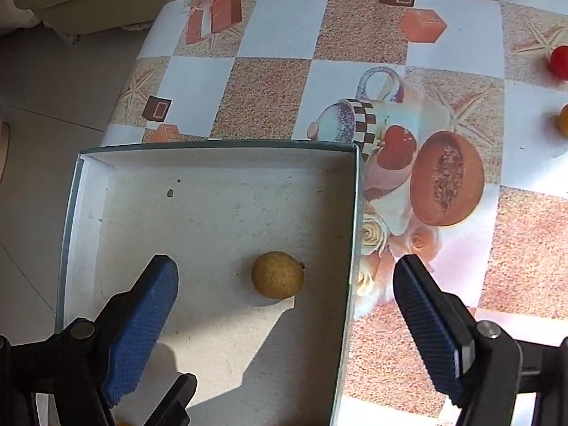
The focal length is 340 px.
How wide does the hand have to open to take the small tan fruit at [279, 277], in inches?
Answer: 1.1 inches.
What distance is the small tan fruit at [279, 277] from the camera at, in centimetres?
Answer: 16.6 centimetres.
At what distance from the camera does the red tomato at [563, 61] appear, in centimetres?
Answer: 14.4 centimetres.
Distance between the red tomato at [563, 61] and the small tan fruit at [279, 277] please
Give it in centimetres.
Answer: 20.6 centimetres.
